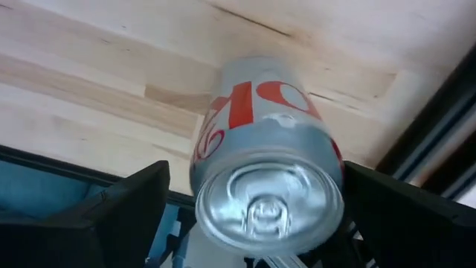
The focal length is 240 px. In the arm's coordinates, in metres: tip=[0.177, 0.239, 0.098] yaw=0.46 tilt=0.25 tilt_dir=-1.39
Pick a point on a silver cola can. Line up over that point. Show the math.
Silver cola can: pixel (268, 175)
Where the gripper would land: (259, 172)
Error right in the image ~ 0.002 m
Error up in the image ~ 0.013 m
Image right, in the arm's axes = (cos(yaw), sin(yaw)) = (cos(0.46), sin(0.46)) = (0.896, 0.444)
Image up, in the arm's axes = (-sin(yaw), cos(yaw)) = (-0.444, 0.896)
Move = error right * image right + error up * image up = 0.002 * (0.896, 0.444) + 0.013 * (-0.444, 0.896) = (-0.004, 0.013) m
New position = tip + move = (0.177, 0.239) + (-0.004, 0.013) = (0.173, 0.252) m
Length of the move = sqrt((-0.004)**2 + 0.013**2) = 0.014 m
Lined up already (within 0.02 m)? 0.014 < 0.02, so yes
